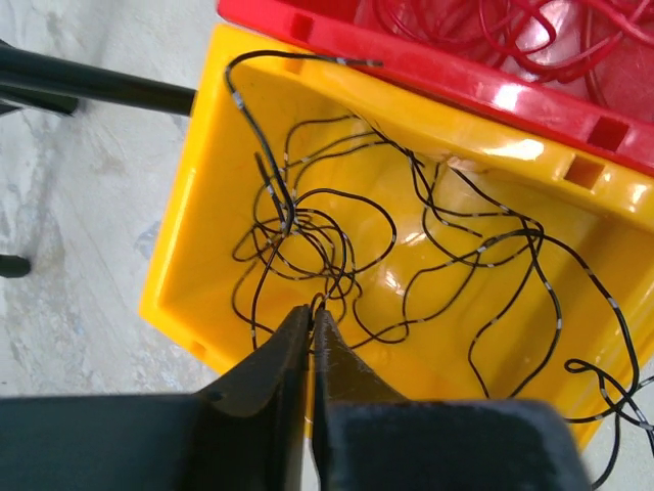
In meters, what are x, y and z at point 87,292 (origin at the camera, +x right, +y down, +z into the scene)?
(-0.188, 0.033, 0.301)

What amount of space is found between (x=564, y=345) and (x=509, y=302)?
33 mm

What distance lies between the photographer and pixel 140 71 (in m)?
0.25

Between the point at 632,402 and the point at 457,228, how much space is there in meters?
0.09

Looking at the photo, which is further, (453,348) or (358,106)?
(453,348)

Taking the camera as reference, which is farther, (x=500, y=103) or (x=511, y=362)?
(x=511, y=362)

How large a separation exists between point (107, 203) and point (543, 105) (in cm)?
27.7

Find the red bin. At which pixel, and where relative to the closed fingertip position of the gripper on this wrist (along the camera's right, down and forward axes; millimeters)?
[450,82], offset (39, -69, -42)

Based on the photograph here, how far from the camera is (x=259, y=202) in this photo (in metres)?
0.19

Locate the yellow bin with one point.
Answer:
[179,246]

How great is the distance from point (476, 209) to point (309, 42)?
102 mm

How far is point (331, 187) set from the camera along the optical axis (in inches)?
8.00

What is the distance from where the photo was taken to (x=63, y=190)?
0.969 ft

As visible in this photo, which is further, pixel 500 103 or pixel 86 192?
pixel 86 192

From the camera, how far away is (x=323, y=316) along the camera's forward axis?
0.13m

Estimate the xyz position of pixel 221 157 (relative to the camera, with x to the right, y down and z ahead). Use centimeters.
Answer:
(-4.3, -3.5, 15.2)

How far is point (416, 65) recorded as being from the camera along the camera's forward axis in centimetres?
10.9

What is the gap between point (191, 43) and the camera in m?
0.23

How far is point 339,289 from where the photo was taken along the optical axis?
20.9 centimetres
